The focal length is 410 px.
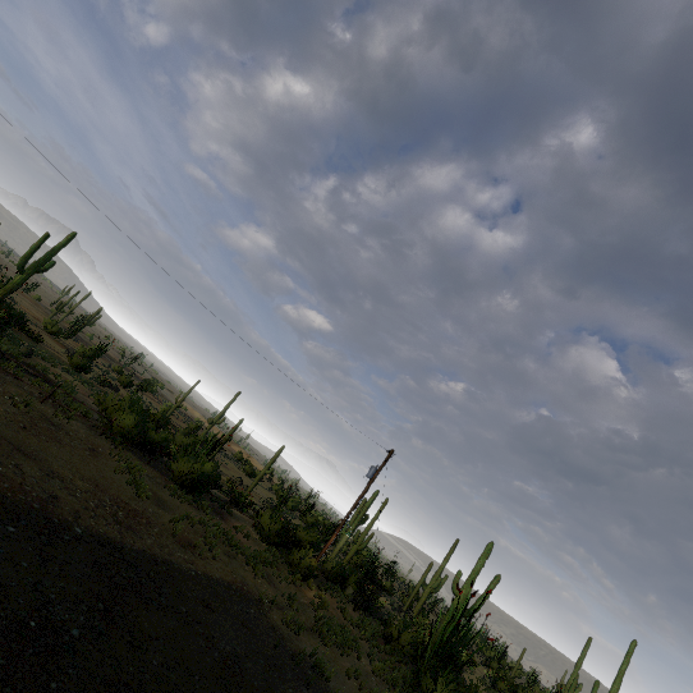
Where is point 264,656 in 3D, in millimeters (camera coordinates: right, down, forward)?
(-2058, 7780, 10085)

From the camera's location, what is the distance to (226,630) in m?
9.77

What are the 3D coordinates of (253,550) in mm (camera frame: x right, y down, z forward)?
(-4178, 9257, 18356)

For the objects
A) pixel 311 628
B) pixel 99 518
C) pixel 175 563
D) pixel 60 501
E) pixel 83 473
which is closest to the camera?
pixel 60 501

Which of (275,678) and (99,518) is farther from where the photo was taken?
(99,518)

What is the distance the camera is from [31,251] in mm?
27352

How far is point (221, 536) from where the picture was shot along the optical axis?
56.7 ft

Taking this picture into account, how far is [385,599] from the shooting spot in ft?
137

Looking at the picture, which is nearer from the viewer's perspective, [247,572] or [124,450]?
[247,572]

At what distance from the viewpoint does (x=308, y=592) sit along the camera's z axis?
19.3 meters

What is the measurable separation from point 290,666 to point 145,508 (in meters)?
6.74

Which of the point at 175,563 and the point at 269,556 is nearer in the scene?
the point at 175,563

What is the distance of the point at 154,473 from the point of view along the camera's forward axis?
1804 cm

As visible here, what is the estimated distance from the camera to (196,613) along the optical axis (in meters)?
9.45

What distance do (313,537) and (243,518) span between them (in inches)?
168

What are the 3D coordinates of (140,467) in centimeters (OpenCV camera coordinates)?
(-786, 464, 1566)

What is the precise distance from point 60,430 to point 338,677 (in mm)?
12342

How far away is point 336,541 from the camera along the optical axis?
54475 millimetres

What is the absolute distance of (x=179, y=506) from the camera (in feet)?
54.3

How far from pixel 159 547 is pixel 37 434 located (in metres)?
5.17

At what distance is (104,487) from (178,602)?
5.14 m

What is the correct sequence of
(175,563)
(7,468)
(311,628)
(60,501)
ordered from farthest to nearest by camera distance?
(311,628)
(175,563)
(60,501)
(7,468)

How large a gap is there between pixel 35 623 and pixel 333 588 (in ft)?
65.7
